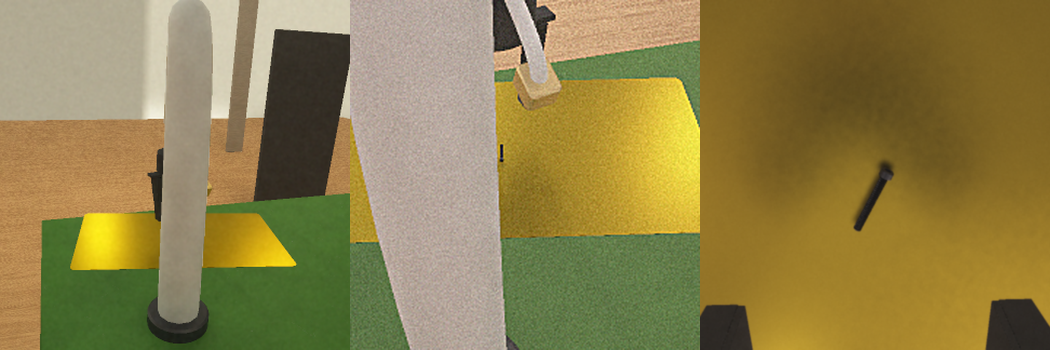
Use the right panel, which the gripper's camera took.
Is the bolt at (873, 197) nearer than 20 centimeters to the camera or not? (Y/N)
Y
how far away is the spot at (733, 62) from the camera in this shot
approx. 12.3 centimeters
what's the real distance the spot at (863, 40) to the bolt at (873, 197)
approx. 4.9 centimeters
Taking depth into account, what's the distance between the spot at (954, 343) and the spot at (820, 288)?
approx. 6.0 centimeters
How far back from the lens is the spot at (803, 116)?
approx. 13.0 centimeters
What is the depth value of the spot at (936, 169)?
approx. 14.0 centimeters
